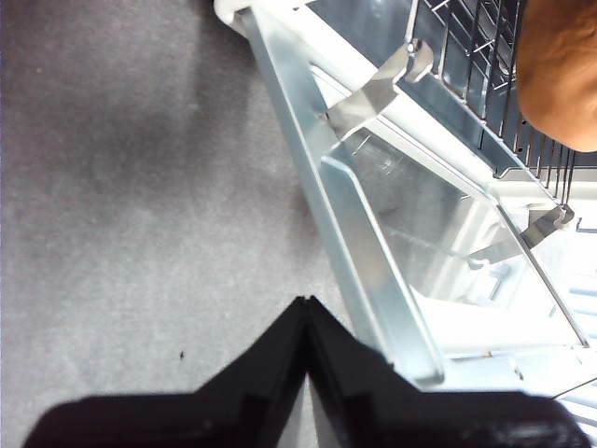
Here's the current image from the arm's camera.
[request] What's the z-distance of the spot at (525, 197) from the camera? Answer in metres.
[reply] About 0.360 metres.
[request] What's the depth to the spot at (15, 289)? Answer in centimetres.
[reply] Looks like 15.0 centimetres.
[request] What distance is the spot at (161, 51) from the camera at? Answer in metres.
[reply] Approximately 0.185 metres.
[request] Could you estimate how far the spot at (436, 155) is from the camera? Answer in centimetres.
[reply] Around 32.1 centimetres.
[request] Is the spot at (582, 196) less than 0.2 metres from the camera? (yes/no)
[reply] No
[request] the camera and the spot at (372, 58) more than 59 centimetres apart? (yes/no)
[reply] No
